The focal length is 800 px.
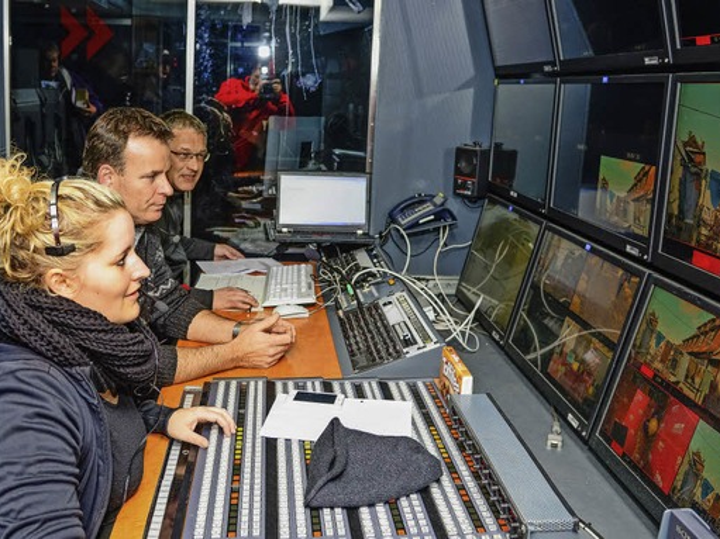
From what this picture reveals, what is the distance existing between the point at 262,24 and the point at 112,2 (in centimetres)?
81

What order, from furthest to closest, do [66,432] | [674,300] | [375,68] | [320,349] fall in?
[375,68] > [320,349] > [674,300] > [66,432]

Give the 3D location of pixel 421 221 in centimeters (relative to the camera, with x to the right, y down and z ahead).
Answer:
(27, -21, 347)

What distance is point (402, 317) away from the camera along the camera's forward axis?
236 centimetres

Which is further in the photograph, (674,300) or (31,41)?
(31,41)

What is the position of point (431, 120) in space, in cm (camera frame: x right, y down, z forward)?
(33, -68, 365)

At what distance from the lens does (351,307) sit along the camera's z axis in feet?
8.80

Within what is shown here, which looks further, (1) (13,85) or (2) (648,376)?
(1) (13,85)

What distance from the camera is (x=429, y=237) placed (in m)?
3.63

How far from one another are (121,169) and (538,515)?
1.77 m

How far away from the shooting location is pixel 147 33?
4044 mm

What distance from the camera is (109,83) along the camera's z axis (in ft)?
13.5

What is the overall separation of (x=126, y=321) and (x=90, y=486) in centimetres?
33

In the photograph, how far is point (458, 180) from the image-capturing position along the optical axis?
3.40m

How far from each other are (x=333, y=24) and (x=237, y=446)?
8.92 feet

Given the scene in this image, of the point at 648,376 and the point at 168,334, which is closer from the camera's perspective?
the point at 648,376

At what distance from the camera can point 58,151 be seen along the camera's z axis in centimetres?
422

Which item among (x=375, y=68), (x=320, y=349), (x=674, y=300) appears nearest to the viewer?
(x=674, y=300)

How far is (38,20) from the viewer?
158 inches

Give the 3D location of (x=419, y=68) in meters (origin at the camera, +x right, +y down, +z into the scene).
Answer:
(0.27, -0.91, 3.62)

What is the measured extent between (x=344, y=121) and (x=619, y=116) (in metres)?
2.08

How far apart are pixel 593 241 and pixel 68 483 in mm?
1482

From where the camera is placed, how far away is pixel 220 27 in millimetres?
3898
